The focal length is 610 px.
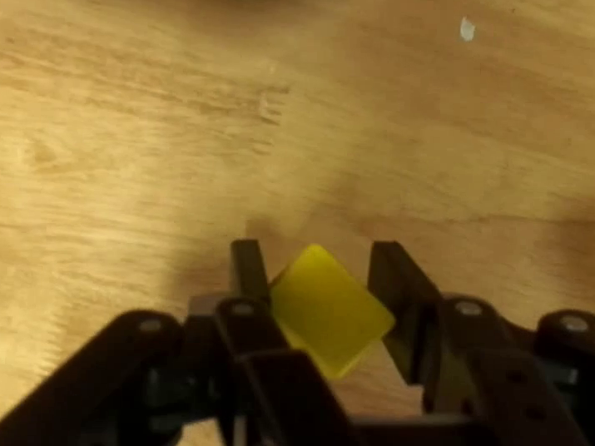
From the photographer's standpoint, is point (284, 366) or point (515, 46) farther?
point (515, 46)

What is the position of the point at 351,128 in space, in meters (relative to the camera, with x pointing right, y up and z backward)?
(0.017, 0.030, -0.201)

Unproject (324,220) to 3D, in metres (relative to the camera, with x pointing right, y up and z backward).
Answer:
(0.009, 0.001, -0.205)

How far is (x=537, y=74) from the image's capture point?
0.203 m

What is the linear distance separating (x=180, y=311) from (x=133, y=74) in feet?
0.264

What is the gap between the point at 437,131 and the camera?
204 mm

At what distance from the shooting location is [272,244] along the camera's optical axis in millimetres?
204

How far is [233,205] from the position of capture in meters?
0.202

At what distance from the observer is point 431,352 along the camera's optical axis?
132 millimetres

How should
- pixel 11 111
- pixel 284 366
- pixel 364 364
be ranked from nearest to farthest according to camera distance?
pixel 284 366 < pixel 11 111 < pixel 364 364

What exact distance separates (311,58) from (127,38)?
0.059m

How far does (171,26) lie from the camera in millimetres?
192

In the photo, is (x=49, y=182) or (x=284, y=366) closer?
(x=284, y=366)

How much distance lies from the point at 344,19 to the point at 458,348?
0.120 metres

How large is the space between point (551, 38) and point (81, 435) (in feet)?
0.598

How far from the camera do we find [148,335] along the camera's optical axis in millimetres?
111

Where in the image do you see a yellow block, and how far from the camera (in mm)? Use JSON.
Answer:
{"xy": [332, 313], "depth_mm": 153}

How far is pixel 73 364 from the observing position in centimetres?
10.1
